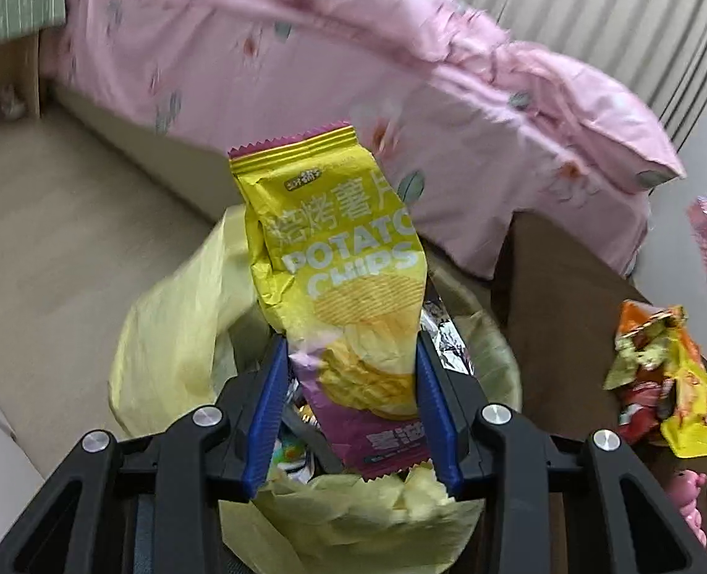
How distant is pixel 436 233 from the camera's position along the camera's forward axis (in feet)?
2.09

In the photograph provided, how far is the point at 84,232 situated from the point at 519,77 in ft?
3.29

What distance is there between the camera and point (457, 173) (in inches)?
22.04

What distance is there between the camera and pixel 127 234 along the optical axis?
81.9 centimetres

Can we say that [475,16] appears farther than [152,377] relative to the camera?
Yes

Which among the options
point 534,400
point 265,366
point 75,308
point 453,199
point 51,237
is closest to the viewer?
point 265,366

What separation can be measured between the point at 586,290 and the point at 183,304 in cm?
37.3

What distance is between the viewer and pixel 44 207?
0.76 m

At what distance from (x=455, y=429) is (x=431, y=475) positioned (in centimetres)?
13.9

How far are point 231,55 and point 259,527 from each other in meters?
0.75

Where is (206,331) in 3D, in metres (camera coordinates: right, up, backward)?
(-0.068, -0.021, -0.166)

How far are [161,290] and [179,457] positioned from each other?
0.467ft

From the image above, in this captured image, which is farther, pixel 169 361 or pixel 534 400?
pixel 534 400

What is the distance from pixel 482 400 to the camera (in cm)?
8.5

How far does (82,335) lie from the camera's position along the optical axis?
630 millimetres

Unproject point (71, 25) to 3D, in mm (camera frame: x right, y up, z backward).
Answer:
(-911, 815, -734)

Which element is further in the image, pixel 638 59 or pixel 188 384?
pixel 638 59

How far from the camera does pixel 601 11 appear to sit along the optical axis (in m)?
1.35

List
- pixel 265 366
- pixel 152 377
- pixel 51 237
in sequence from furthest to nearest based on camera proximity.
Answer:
pixel 51 237
pixel 152 377
pixel 265 366

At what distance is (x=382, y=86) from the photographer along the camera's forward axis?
0.53m

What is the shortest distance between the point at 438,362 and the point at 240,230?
158 mm

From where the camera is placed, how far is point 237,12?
548 millimetres

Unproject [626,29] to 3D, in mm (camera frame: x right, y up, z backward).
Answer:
(1560, 1392, -1327)
